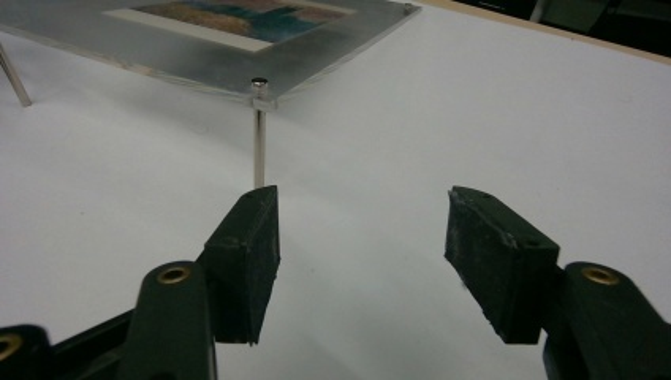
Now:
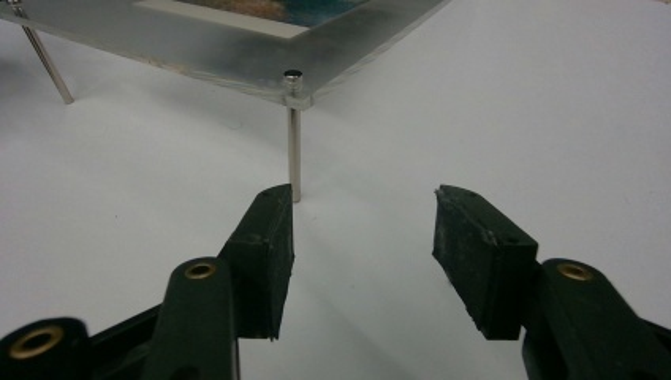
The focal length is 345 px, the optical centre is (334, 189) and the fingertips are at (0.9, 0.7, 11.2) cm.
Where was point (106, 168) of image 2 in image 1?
[70, 169]
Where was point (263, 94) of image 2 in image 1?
[233, 96]
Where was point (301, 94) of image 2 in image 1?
[267, 97]
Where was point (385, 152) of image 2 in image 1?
[344, 157]
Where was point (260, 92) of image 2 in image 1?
[229, 95]
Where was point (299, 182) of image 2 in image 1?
[263, 182]
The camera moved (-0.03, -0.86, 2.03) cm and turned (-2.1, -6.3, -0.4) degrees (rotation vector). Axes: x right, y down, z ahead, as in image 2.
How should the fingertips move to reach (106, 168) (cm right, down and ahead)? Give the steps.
Same point in image 1: (70, 169)
Lens distortion: small
Corrected for the turn = (70, 169) rotated by (2.1, 6.3, 0.4) degrees = (125, 157)
Shift in x = 125 - 106 = 19 px
Pixels from centre = 125 - 334 = -209 px
Depth = (focal length × move right - pixels from centre × move ahead) / shift = (345 × (-0.03) - (-209) × 2.03) / 19 = (-10.35 - (-424.27)) / 19 = 413.92 / 19 = 21.8 cm
Right of the camera = (x - centre x) × depth / focal length = (106 - 334) × 21.8 / 345 = -14.4 cm
Down from the camera = (y - centre y) × depth / focal length = (168 - 189) × 21.8 / 345 = -1.3 cm
From the fingertips = (right, down, depth) - fingertips = (-14.4, -1.3, 21.8) - (0.9, 0.7, 11.2) = (-15.3, -2.0, 10.6) cm
Would the fingertips close on that exact spot? no
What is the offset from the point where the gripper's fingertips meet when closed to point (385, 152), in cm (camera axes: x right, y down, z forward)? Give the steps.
Same point in image 1: (344, 157)
Lens distortion: small
Corrected for the turn = (344, 157) rotated by (2.1, 6.3, 0.4) degrees = (383, 144)
Shift in y = 144 - 152 = -8 px, too small to triangulate
Depth ≈ 20.8 cm
Right of the camera = (x - centre x) × depth / focal length = (385 - 334) × 20.8 / 345 = 3.1 cm
Down from the camera = (y - centre y) × depth / focal length = (152 - 189) × 20.8 / 345 = -2.2 cm
From the fingertips = (right, down, depth) - fingertips = (3.1, -2.2, 20.8) - (0.9, 0.7, 11.2) = (2.2, -2.9, 9.6) cm
Would the fingertips close on that exact spot? no
